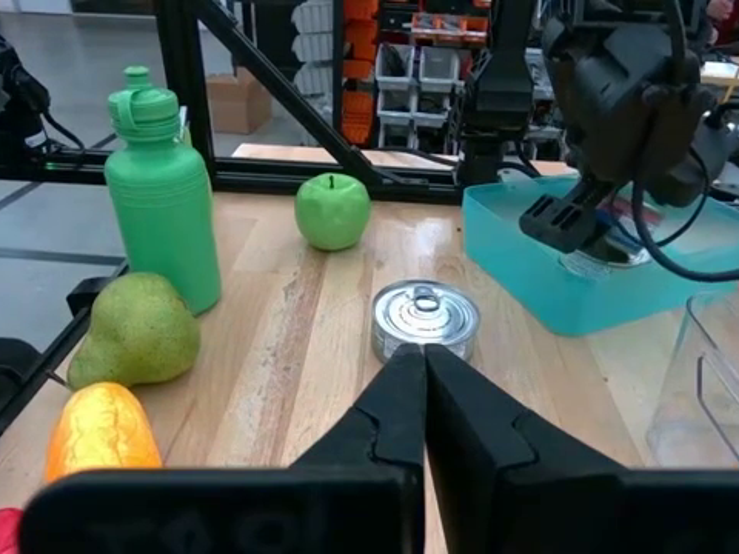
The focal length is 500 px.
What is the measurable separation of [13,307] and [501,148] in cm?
186.6

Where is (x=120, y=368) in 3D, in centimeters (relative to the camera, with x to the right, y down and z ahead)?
(-16.5, 6.1, 32.9)

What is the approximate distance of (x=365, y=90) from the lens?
2.501 metres

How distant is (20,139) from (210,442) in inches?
21.47

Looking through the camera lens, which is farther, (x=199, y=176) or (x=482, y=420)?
(x=199, y=176)

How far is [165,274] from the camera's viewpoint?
0.396 meters

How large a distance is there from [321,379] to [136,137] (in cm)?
21.8

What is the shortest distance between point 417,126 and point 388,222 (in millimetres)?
1714

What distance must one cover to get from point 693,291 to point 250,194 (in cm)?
50.9

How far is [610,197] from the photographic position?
403mm

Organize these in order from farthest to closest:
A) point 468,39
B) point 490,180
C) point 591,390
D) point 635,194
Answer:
1. point 468,39
2. point 490,180
3. point 591,390
4. point 635,194

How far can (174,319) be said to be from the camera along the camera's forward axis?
34.2cm

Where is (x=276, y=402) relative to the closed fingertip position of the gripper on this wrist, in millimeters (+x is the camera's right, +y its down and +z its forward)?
(-77, 70, 245)

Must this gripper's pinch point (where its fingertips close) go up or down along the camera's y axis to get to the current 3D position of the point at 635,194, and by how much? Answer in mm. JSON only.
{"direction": "up", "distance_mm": 72}

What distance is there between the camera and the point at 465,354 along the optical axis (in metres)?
0.379

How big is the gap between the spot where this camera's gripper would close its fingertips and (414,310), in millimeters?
290

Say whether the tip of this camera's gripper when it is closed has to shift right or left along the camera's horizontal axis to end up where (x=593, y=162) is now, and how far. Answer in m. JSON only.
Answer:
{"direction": "right", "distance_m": 0.129}

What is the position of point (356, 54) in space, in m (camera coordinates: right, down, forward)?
(-0.065, -1.104, 2.469)

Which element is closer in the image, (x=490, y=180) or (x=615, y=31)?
(x=615, y=31)

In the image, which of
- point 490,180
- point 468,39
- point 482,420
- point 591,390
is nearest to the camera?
point 482,420

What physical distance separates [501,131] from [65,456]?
1.729 feet

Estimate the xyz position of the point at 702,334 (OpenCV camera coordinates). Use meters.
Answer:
(0.182, 0.031, 0.269)

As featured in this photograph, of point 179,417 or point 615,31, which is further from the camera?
point 179,417

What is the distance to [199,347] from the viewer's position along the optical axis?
368 millimetres

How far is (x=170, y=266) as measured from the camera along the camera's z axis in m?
0.395

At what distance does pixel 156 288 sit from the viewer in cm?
34.6

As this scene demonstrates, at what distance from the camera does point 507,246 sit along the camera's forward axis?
462 millimetres
